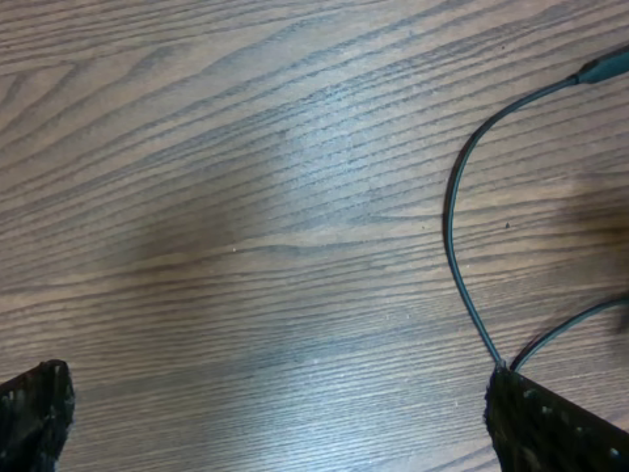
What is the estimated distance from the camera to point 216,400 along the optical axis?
26.8 cm

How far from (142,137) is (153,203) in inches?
1.56

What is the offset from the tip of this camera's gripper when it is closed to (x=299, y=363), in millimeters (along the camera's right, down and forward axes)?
(-3, 47, 176)

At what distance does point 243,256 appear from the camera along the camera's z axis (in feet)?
0.85

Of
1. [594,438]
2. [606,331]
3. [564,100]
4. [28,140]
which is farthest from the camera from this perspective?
[606,331]

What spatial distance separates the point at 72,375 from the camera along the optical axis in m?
0.26

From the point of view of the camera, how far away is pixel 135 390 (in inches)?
10.31

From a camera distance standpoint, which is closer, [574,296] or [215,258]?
[215,258]

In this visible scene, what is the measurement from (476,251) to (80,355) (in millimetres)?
256

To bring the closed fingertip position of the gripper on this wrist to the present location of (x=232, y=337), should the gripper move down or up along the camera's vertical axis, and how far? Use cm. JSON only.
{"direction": "down", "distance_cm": 3.0}

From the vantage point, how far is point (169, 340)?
26.0cm

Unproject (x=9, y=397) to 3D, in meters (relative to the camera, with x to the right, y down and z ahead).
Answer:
(-0.053, 0.028, 0.070)

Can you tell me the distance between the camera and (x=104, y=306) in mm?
253

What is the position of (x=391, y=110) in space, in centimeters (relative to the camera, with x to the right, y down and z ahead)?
(4.5, -7.4, 25.6)

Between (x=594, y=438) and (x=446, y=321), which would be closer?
(x=594, y=438)

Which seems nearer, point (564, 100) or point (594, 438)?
point (594, 438)

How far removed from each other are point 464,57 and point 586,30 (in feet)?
0.25

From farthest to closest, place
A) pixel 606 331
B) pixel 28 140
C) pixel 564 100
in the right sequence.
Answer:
pixel 606 331, pixel 564 100, pixel 28 140

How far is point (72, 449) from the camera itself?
262mm

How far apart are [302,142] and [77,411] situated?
0.721ft

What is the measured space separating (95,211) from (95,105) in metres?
0.06

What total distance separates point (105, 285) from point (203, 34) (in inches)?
6.28

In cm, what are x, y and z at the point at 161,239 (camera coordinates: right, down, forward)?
(-9.2, 0.2, 25.2)

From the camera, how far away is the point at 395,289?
27.1 cm

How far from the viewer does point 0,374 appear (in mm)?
252

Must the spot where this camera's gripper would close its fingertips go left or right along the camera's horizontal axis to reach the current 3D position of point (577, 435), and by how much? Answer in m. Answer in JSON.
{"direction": "right", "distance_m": 0.049}

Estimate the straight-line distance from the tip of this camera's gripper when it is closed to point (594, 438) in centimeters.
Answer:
5.7
